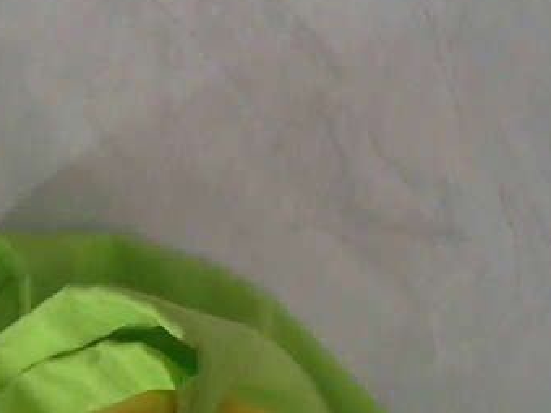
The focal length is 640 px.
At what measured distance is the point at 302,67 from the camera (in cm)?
25.5

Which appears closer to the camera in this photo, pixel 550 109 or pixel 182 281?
pixel 182 281

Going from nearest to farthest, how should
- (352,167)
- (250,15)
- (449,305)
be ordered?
1. (250,15)
2. (352,167)
3. (449,305)

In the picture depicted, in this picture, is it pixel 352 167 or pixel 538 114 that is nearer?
pixel 352 167

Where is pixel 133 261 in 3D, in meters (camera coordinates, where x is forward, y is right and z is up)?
(0.236, -0.053, -0.021)

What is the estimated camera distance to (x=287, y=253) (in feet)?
0.879

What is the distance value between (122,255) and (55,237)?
1.02 inches

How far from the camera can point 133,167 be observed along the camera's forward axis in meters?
0.232

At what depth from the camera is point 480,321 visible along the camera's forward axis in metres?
0.321

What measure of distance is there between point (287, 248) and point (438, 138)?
8.4 centimetres

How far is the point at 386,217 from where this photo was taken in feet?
0.938

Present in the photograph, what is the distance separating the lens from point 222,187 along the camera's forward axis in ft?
0.818

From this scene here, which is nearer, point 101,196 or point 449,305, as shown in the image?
point 101,196

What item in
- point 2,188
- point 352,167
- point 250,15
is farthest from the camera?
point 352,167

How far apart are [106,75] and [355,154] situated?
0.109m

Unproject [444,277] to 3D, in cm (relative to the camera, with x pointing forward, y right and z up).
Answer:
(30.6, 7.6, -3.2)

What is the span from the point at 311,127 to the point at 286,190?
28 millimetres

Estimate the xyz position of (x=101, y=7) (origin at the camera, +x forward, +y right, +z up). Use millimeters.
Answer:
(216, -61, 71)

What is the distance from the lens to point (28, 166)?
0.215 metres

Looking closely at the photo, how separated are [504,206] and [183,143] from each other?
6.30 inches

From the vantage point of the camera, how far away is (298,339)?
27.5 centimetres

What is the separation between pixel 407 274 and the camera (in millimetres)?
297
